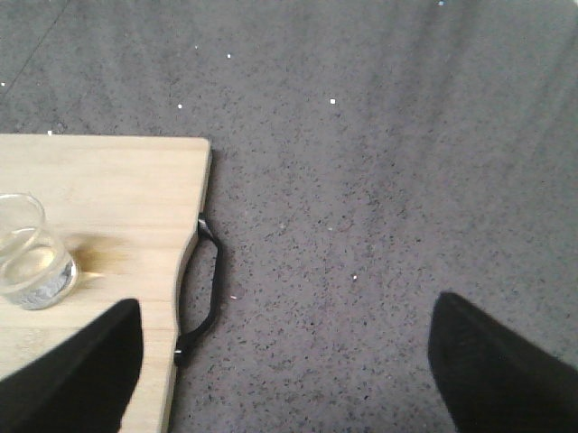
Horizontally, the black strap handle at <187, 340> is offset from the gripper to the left.
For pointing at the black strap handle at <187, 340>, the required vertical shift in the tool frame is down.
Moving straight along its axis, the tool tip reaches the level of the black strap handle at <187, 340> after 5 in.
